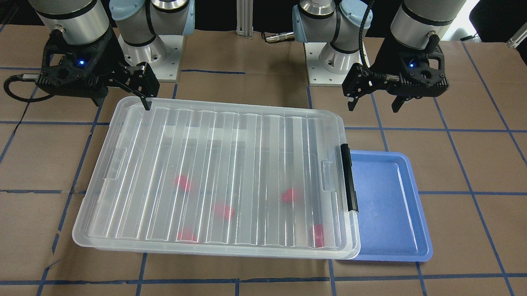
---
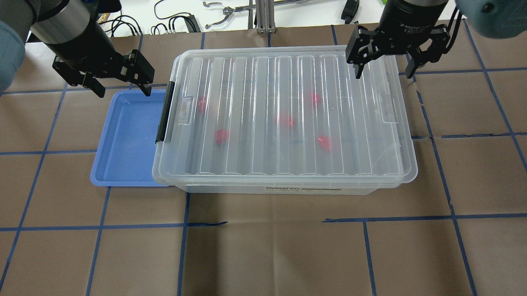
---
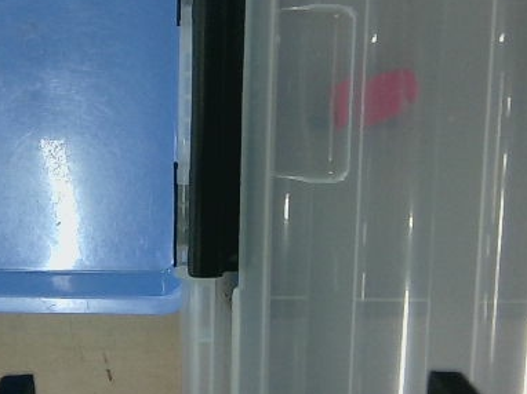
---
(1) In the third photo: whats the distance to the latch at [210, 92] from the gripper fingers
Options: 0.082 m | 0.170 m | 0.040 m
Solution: 0.170 m
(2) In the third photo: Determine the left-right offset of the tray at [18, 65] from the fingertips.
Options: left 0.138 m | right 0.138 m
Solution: left 0.138 m
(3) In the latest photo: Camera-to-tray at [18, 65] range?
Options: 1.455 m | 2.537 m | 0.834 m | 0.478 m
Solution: 0.478 m
